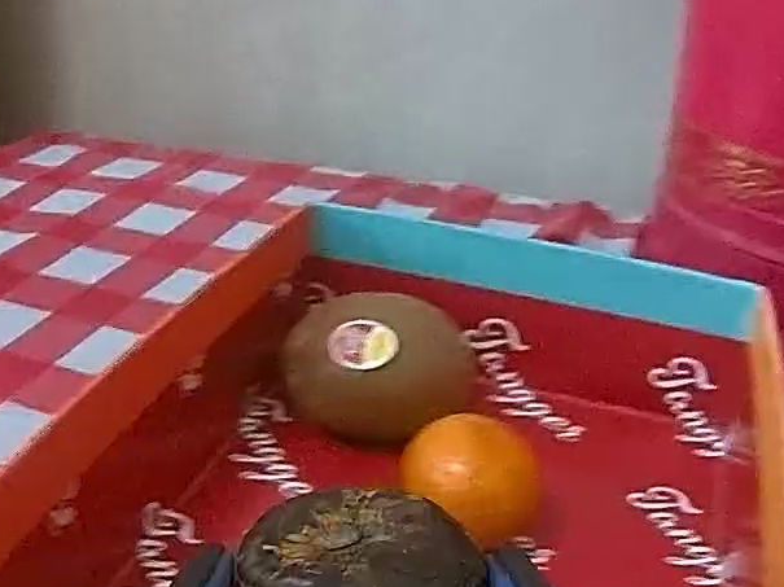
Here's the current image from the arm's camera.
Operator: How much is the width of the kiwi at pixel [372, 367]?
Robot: approximately 63 millimeters
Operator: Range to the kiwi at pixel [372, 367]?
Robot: approximately 296 millimeters
